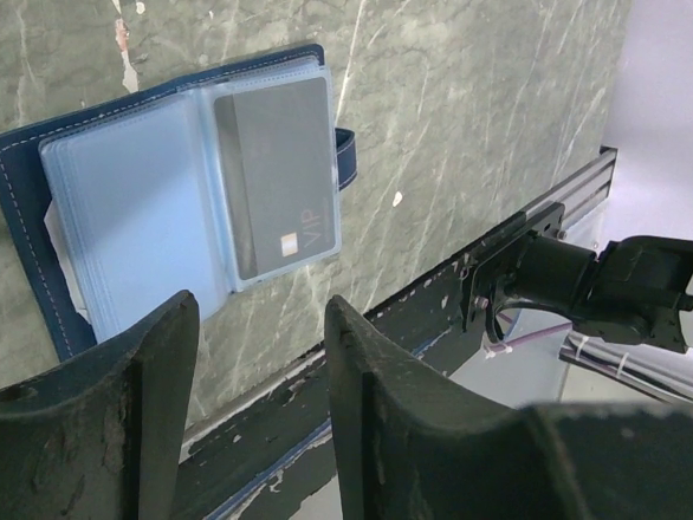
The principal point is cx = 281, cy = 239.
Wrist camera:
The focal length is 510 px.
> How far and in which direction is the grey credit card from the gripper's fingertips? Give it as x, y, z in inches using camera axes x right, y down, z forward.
(0.1, -2.7, 2.7)
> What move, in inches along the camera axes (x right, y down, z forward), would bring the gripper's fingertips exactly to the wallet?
(-1.2, -1.6, 1.9)
